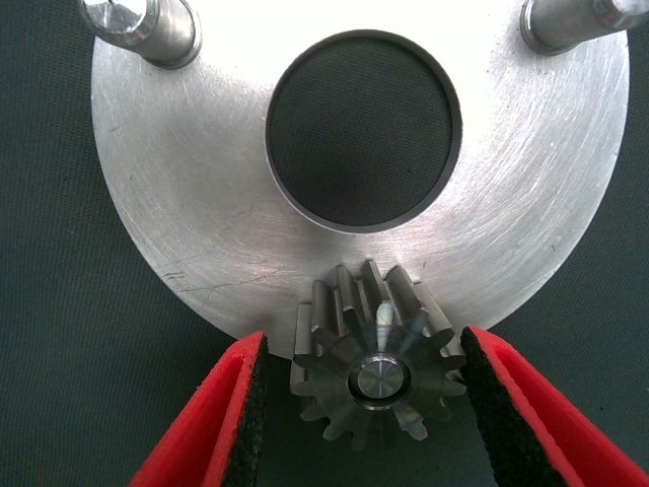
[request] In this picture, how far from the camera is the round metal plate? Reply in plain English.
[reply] It's 4.1 in away.
